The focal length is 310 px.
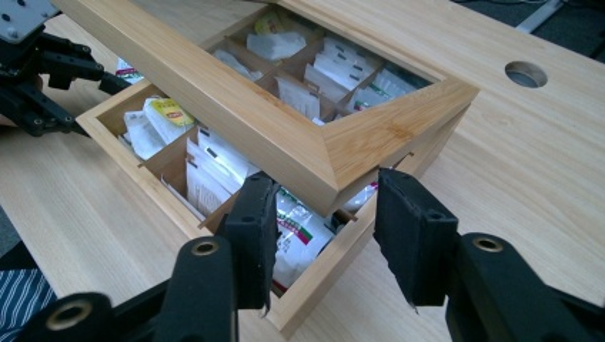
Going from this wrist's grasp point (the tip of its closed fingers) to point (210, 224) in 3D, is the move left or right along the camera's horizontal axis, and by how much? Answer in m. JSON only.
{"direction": "left", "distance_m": 0.067}

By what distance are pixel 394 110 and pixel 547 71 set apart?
33.7cm

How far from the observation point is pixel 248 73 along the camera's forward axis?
0.28 m

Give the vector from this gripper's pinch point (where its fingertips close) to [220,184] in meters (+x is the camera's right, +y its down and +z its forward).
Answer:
(-0.068, 0.003, 0.113)

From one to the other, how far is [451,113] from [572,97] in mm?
274

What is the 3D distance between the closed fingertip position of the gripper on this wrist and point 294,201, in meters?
0.10

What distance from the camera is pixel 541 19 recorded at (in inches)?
58.86

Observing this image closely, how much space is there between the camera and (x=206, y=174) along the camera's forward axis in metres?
0.23

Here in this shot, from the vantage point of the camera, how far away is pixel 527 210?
0.28 meters

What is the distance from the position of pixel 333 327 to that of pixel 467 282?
0.639 ft

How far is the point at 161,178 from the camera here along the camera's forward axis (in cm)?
21.5

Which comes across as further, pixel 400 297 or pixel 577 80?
pixel 577 80

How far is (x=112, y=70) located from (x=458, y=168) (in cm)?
42.0

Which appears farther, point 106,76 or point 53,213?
point 106,76

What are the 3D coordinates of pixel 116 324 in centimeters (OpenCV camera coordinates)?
(-3.5, 2.9, 5.7)

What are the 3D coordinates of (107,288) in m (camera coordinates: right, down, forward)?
(-0.155, 0.094, 0.246)

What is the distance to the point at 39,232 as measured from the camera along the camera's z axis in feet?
0.89

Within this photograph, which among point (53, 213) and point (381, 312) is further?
point (53, 213)

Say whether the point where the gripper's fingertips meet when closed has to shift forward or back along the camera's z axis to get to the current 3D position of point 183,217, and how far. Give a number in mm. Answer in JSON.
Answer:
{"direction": "forward", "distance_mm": 87}

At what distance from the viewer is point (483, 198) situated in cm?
29.1

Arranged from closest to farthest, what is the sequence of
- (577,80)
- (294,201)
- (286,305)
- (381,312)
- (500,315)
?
1. (500,315)
2. (286,305)
3. (294,201)
4. (381,312)
5. (577,80)

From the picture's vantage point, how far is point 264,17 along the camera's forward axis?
1.057 feet

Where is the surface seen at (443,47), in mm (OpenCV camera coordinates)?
(189, -165, 412)

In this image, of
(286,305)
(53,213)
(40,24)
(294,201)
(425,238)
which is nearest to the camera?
(425,238)

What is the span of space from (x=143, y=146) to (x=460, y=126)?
315 mm

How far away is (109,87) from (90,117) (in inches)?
4.11

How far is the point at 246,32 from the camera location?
31.1cm
